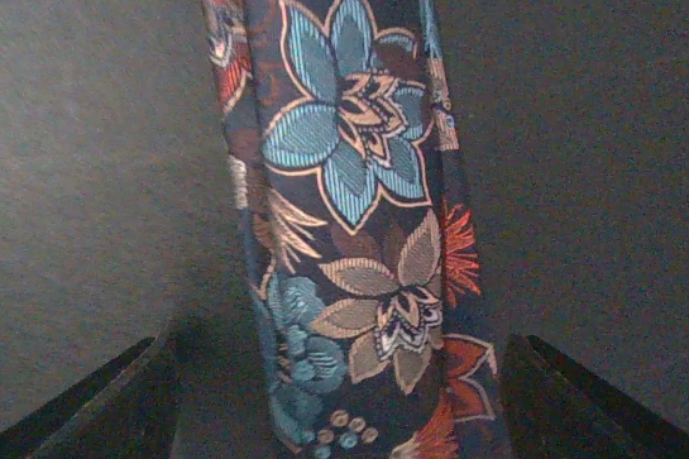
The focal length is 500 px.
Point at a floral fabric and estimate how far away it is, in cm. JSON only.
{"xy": [325, 48], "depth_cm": 9.1}
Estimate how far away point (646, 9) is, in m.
0.107
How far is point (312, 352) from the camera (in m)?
0.097
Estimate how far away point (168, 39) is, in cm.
9.4
